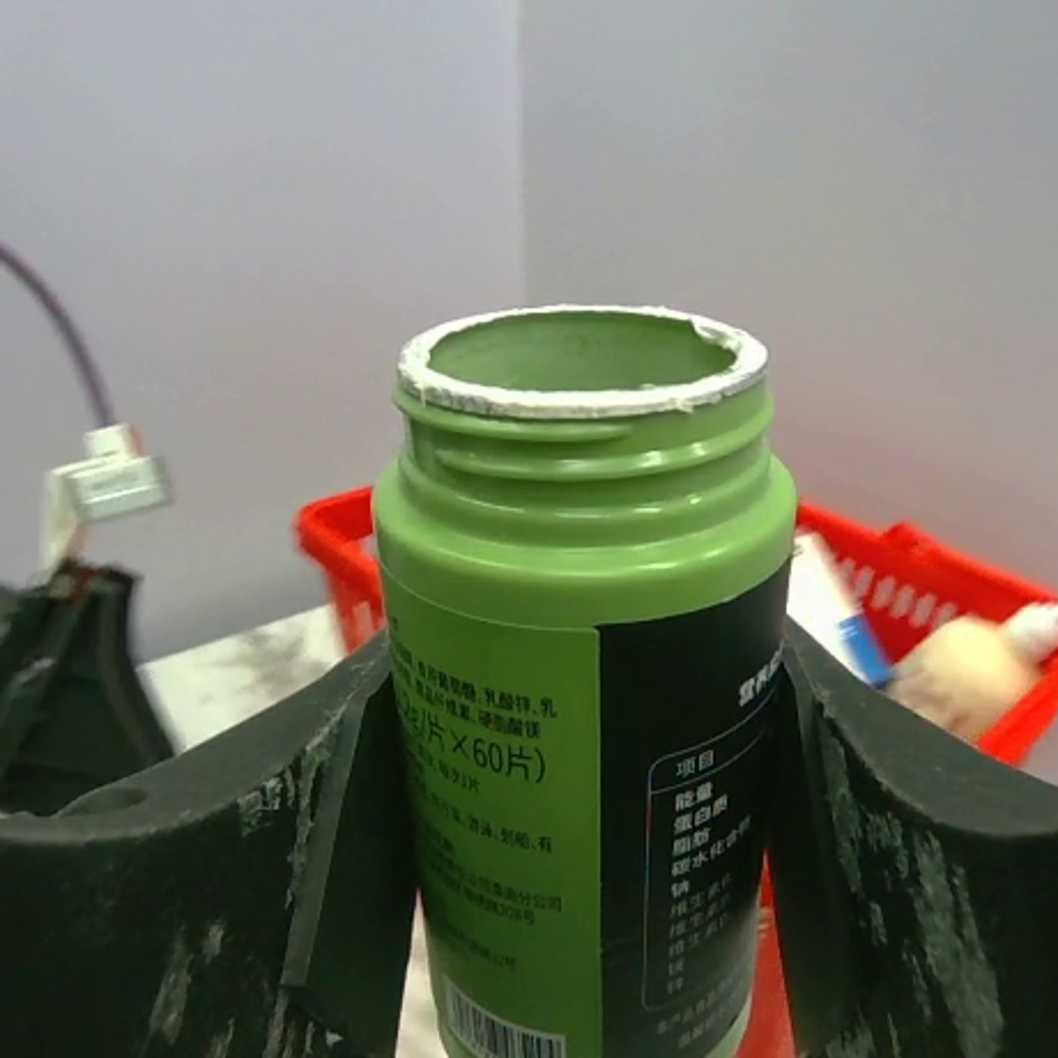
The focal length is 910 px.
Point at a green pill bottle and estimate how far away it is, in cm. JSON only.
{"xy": [585, 504], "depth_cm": 8.4}
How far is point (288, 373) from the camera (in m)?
0.871
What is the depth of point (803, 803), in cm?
10.3
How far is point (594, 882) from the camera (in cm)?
9.9
